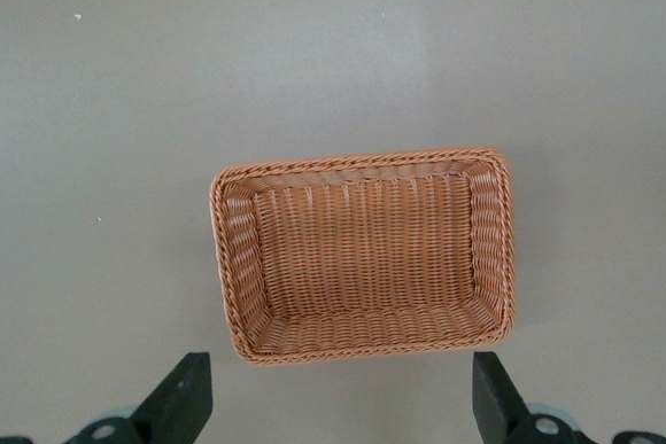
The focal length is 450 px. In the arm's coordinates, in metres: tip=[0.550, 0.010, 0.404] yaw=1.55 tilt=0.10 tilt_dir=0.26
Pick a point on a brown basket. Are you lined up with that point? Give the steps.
Brown basket: at (356, 255)
Spot straight below the gripper: (353, 184)
Gap right in the image ≈ 0.001 m
Gap up in the image ≈ -0.093 m
Image right, in the arm's axes = (cos(yaw), sin(yaw)) = (cos(1.55), sin(1.55)) = (0.021, 1.000)
Image up, in the arm's axes = (-sin(yaw), cos(yaw)) = (-1.000, 0.021)
Move = gap right * image right + gap up * image up = 0.001 * (0.021, 1.000) + (-0.093) * (-1.000, 0.021) = (0.093, -0.001) m
Goal = tip + move = (0.550, 0.010) + (0.093, -0.001) = (0.643, 0.009) m
Distance to move = sqrt(0.093^2 + (-0.001)^2) = 0.093 m
Lined up (within 0.02 m)? 0.093 >= 0.02, so no
